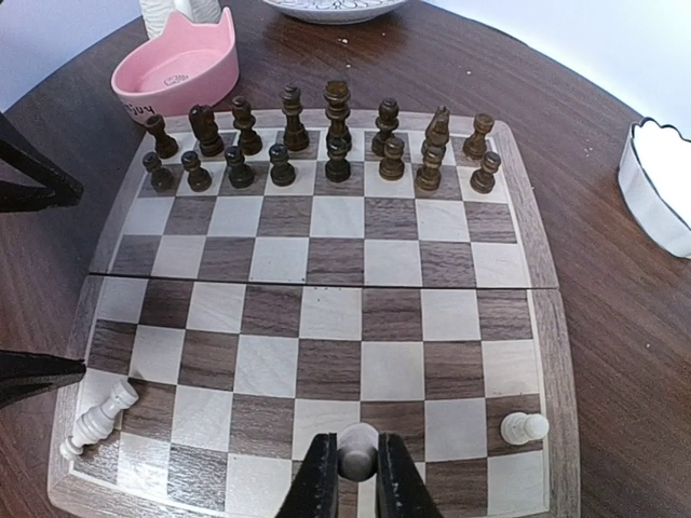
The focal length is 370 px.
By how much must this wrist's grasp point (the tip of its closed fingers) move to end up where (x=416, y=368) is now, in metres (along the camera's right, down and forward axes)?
(0.030, 0.000, 0.077)

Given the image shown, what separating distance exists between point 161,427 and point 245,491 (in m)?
0.052

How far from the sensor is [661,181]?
25.7 cm

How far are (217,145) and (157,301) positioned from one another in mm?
114

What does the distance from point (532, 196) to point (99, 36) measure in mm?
625

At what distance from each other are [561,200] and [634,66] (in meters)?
0.267

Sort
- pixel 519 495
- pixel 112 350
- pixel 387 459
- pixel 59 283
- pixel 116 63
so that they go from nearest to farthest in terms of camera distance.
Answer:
pixel 387 459
pixel 519 495
pixel 112 350
pixel 59 283
pixel 116 63

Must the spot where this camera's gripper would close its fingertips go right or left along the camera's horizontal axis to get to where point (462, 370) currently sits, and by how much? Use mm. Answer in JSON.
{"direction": "right", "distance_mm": 53}

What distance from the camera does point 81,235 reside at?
233 mm

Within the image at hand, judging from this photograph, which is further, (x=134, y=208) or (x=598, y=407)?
(x=134, y=208)

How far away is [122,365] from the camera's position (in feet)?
0.543

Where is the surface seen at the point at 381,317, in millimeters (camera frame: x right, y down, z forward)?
(16, 31, 181)

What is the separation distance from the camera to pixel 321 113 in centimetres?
25.8

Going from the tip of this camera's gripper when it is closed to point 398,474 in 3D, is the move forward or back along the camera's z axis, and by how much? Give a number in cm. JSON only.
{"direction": "back", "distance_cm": 2.2}

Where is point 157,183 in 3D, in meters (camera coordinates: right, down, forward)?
(-0.128, -0.048, 0.216)

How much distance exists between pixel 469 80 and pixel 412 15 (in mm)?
157

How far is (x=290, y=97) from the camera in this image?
0.661ft

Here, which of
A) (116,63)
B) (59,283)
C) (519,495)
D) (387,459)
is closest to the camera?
(387,459)

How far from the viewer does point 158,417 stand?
154 millimetres

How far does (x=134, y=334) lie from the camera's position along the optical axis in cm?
17.4

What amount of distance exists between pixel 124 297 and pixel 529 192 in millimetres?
262

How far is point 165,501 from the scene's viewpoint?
0.134m

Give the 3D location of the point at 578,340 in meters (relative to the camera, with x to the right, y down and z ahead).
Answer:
(0.145, 0.054, 0.199)

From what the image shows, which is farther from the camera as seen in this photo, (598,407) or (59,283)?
(59,283)

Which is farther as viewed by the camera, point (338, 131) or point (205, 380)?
point (338, 131)

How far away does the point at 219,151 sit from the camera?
236 mm

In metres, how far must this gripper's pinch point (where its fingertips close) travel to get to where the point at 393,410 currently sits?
0.072
